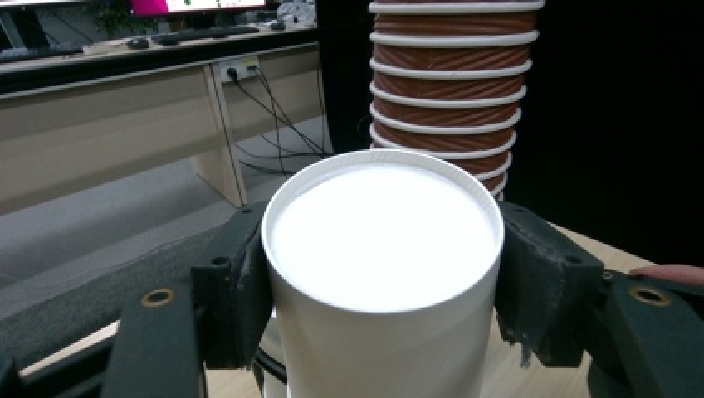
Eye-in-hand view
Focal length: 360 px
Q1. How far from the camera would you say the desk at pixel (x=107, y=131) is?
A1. 1274 mm

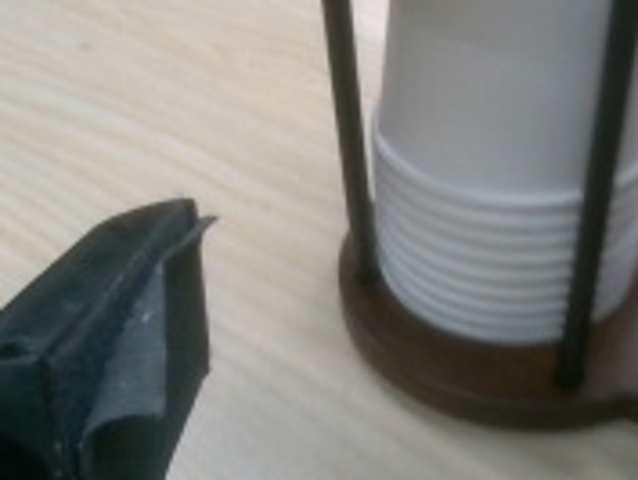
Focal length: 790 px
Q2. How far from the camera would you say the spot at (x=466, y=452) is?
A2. 194 mm

